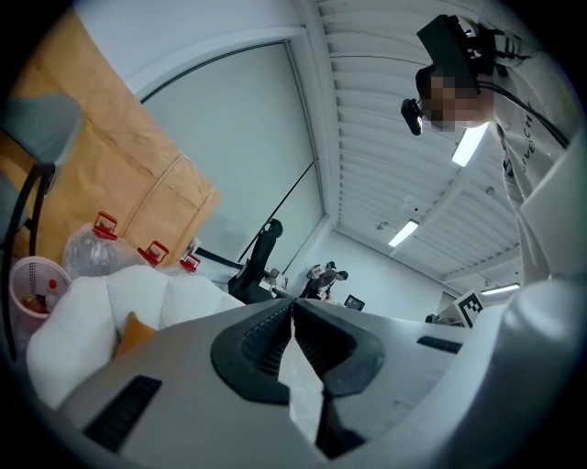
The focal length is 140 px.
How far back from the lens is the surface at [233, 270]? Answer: Depth: 66.5 in.
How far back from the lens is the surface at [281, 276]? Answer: Depth: 113.6 in.
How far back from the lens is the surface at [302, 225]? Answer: Depth: 116.0 in.
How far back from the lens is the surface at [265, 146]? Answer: Depth: 51.6 in.
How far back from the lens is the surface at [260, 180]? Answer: Depth: 58.6 in.
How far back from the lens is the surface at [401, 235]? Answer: Depth: 92.9 in.
